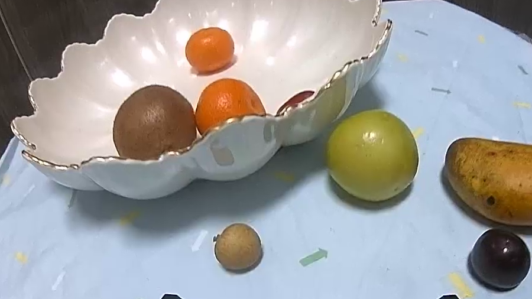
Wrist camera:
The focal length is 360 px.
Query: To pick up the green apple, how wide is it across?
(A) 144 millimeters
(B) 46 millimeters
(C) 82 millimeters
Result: B
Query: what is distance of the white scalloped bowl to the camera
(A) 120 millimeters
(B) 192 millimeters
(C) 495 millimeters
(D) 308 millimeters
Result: D
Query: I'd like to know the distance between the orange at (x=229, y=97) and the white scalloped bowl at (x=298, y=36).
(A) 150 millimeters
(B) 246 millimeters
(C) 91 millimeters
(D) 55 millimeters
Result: A
